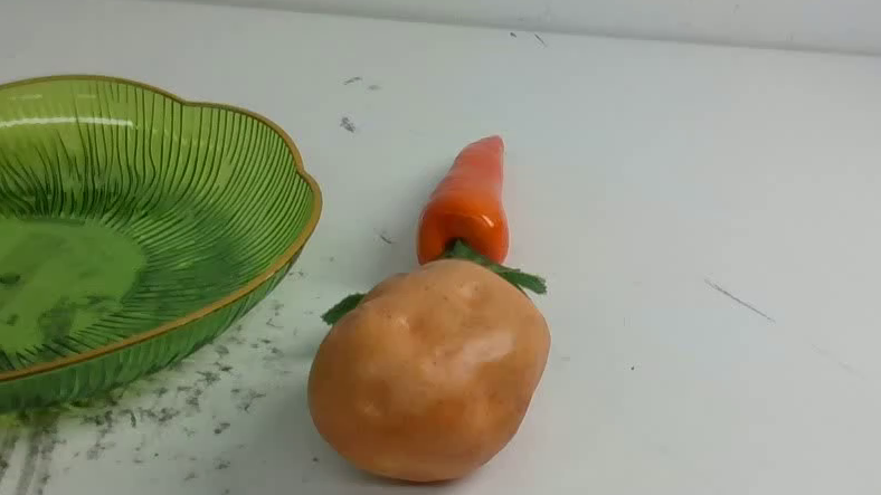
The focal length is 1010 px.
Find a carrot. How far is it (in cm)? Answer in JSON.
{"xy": [461, 218], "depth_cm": 41.8}
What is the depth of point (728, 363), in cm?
41.0
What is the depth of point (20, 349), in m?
0.383
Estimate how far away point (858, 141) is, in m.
0.606
